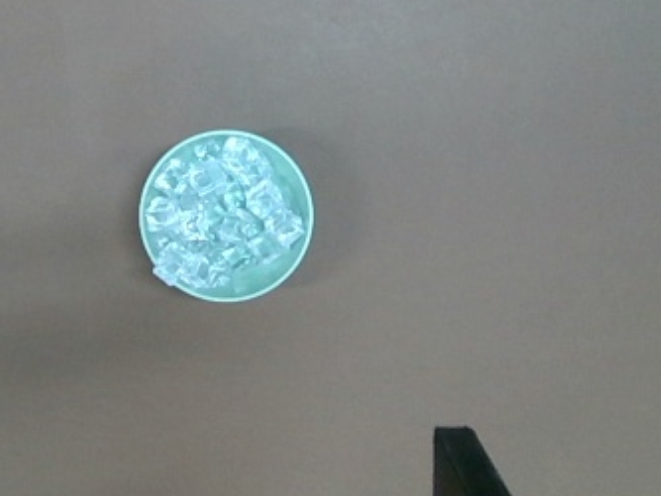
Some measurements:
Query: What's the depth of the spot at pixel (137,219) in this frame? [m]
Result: 0.636 meters.
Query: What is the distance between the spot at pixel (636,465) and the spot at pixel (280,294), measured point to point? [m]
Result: 0.349 meters.
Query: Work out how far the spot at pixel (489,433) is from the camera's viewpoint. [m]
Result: 0.704 meters.
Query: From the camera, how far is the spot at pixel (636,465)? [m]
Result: 0.723 meters.
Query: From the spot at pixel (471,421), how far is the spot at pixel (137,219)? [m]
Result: 0.337 meters.
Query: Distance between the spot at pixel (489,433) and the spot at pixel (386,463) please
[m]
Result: 0.094 meters.
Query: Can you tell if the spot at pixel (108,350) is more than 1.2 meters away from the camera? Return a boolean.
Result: False
